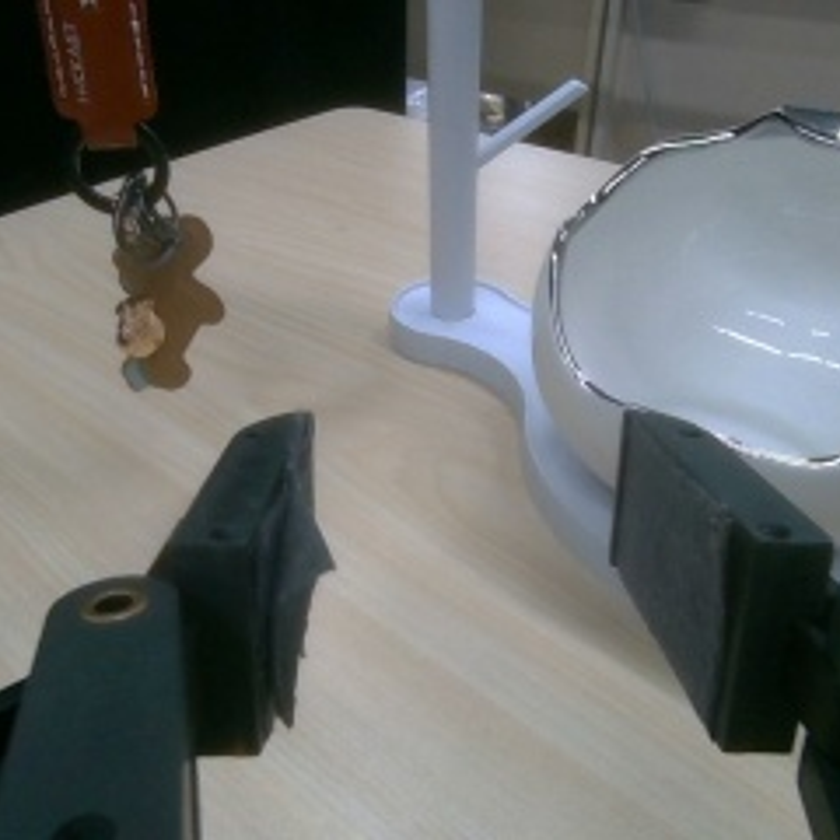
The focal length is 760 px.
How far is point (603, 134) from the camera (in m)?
1.767
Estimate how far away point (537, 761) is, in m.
0.194
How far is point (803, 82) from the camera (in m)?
1.498
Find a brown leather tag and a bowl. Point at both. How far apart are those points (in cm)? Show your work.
Brown leather tag: at (96, 36), depth ≈ 18.0 cm
Bowl: at (803, 288), depth ≈ 25.7 cm
Gap in the image plane ≈ 21.5 cm
Depth gap = 25.7 - 18.0 = 7.7 cm
Straight-line distance = √(gap in the image plane² + depth gap²) = √(21.5² + 7.7²) = 22.8 cm
